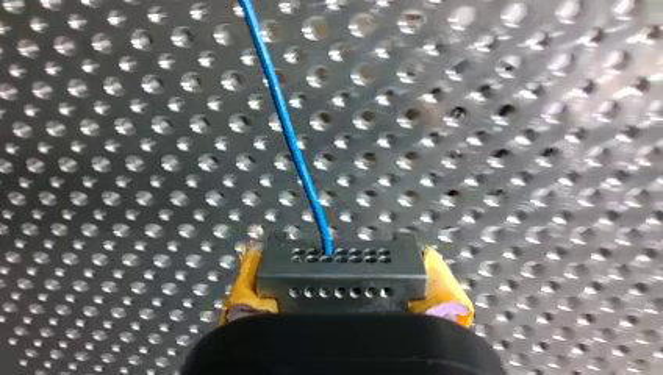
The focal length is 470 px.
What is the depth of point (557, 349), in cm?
25.6
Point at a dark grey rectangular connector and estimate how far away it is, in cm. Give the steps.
Location: (361, 280)
Opposite edges: (258, 274), (426, 274)
Apparent size = 426 - 258 = 168 px
Real size ≈ 4.0 cm
Depth = focal length * real size / apparent size = 470 * 4.0 / 168 = 11.2 cm
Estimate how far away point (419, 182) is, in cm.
22.5
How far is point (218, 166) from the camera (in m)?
0.239
